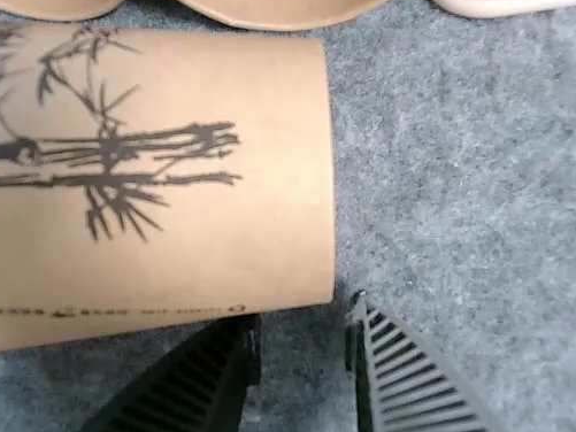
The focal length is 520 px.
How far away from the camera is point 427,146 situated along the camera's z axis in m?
0.13

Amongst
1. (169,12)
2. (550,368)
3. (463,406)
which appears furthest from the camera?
(169,12)

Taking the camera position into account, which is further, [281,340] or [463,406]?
[281,340]

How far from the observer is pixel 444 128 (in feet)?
0.41

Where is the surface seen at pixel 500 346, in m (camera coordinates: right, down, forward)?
(0.046, 0.028, 0.113)

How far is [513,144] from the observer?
0.12m

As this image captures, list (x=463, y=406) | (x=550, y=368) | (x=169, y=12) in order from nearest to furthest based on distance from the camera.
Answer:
(x=463, y=406) → (x=550, y=368) → (x=169, y=12)

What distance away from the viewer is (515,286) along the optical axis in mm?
115

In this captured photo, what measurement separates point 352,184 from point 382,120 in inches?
0.70

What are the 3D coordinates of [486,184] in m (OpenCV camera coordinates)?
(0.046, -0.007, 0.121)

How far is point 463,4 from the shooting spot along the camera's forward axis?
12.8 centimetres

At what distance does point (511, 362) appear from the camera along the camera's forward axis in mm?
112

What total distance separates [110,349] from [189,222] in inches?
2.66

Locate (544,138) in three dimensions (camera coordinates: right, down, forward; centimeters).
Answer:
(5.9, -1.8, 12.1)

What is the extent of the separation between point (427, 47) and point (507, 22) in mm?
20

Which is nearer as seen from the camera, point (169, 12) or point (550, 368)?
point (550, 368)

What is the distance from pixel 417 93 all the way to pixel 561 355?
6.8cm

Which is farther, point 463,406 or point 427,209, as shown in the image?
point 427,209

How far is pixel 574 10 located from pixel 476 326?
0.08 meters

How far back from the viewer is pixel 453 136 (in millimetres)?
125

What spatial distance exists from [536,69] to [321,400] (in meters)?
0.09

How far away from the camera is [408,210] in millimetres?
123

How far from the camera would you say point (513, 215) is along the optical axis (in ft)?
0.39
